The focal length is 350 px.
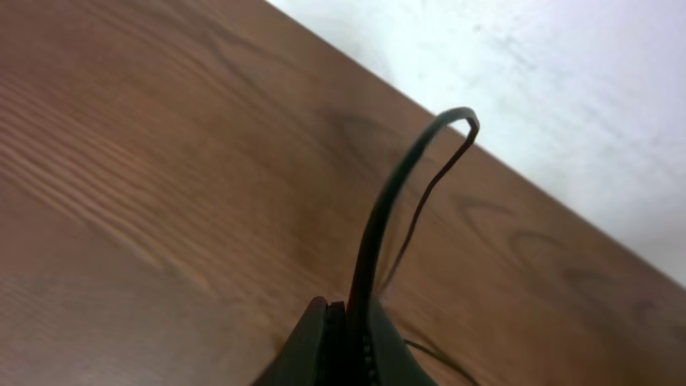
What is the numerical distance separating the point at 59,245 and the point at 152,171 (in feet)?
0.331

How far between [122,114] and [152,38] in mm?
104

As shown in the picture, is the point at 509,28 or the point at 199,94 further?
the point at 199,94

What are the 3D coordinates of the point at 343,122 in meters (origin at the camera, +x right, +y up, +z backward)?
(-0.003, 0.091, -0.448)

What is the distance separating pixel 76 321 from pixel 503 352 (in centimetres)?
44.8

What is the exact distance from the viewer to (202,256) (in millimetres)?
342

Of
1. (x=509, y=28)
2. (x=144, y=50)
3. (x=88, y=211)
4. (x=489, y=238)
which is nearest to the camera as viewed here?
(x=88, y=211)

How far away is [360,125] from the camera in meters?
0.456

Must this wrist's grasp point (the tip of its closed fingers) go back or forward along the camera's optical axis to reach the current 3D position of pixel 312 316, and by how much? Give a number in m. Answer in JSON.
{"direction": "back", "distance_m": 0.018}

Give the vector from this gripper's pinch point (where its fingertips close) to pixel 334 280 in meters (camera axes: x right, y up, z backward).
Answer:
(-0.011, -0.061, -0.284)

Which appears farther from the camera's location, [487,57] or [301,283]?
[487,57]

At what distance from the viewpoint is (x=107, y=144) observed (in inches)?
13.60

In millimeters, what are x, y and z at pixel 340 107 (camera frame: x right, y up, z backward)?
(-7, 111, -453)

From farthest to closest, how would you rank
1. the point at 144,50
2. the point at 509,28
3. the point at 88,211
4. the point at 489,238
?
the point at 489,238 → the point at 144,50 → the point at 509,28 → the point at 88,211

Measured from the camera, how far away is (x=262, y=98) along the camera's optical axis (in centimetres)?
42.0

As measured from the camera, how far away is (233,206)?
0.368m

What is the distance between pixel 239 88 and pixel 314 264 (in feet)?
0.739

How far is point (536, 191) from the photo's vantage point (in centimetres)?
52.7

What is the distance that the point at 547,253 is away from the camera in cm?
49.5

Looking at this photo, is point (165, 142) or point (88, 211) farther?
point (165, 142)

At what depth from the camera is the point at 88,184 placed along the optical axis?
328 mm

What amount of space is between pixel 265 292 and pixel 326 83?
27.3 centimetres

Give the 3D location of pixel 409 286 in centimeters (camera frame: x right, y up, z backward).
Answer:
(7.5, -10.9, -40.6)

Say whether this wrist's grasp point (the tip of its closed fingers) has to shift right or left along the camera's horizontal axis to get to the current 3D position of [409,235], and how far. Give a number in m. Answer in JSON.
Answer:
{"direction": "right", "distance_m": 0.080}

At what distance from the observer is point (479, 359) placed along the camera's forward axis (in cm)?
40.7

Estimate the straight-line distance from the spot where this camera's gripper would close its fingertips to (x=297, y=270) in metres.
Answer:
0.282

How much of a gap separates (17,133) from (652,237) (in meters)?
0.796
